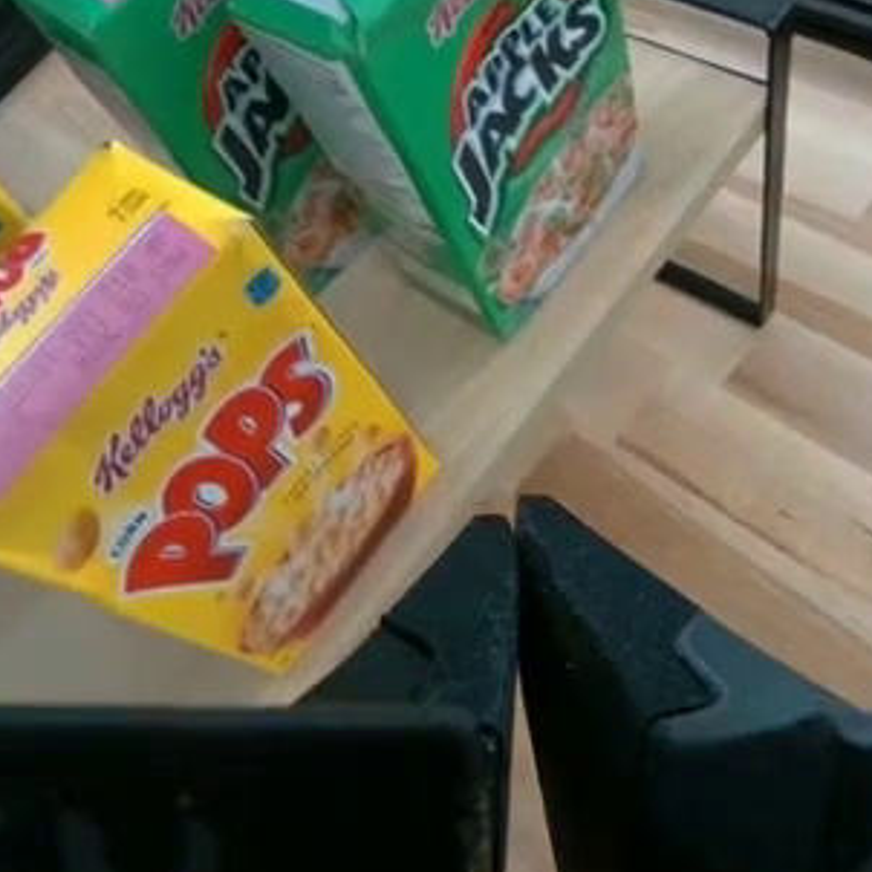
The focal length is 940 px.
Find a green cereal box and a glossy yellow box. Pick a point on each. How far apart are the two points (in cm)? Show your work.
Green cereal box: at (425, 7), depth: about 18.3 cm
Glossy yellow box: at (151, 440), depth: about 17.2 cm
Gap in the image plane: about 9.8 cm
Depth gap = 18.3 - 17.2 = 1.1 cm
Total distance = sqrt(gap in the image plane^2 + depth gap^2) = sqrt(9.8^2 + 1.1^2) = 9.9 cm
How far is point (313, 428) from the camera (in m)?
0.205
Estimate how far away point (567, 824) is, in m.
0.080
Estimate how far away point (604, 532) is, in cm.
39.4
